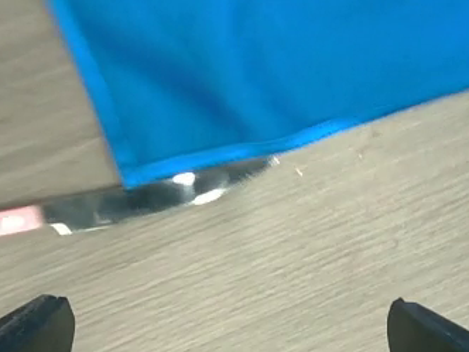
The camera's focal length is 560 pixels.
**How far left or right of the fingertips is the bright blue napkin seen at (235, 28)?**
0.002 meters to the right

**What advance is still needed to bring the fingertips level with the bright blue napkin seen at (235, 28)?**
0.167 meters

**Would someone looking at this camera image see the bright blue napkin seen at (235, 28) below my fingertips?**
no

